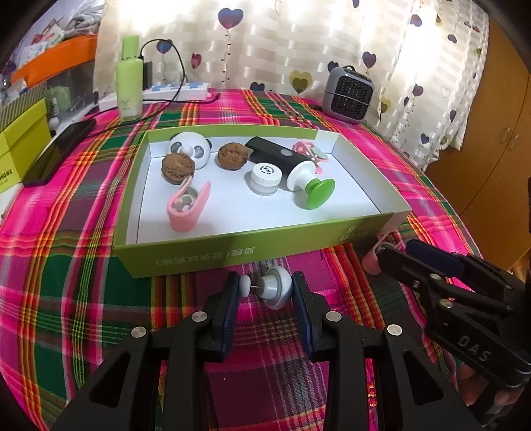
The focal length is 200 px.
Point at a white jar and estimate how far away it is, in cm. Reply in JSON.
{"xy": [266, 177], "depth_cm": 17.1}
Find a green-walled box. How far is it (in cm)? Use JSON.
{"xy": [212, 243], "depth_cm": 10.5}
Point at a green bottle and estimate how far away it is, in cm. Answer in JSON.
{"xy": [128, 78], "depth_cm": 20.2}
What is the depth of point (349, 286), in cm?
14.1
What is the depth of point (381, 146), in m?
0.376
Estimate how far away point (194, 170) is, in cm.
16.8
